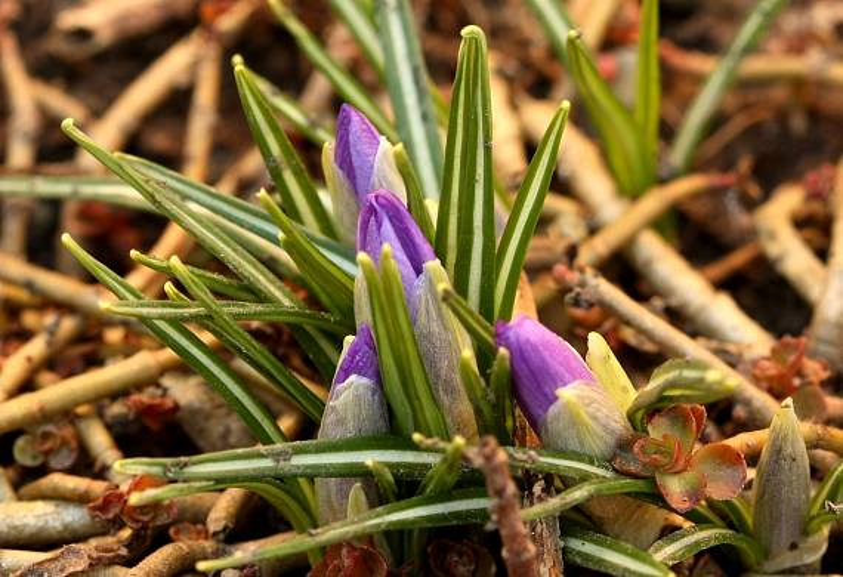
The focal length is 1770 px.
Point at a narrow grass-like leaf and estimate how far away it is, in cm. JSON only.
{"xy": [346, 463], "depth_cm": 27.5}
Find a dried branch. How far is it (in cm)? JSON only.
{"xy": [647, 241], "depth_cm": 38.3}
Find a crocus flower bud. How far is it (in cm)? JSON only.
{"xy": [351, 417], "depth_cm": 28.1}
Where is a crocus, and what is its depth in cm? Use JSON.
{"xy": [420, 301], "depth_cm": 27.9}
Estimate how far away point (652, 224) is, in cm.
39.5
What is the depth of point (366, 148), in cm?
30.6
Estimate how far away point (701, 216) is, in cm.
41.1
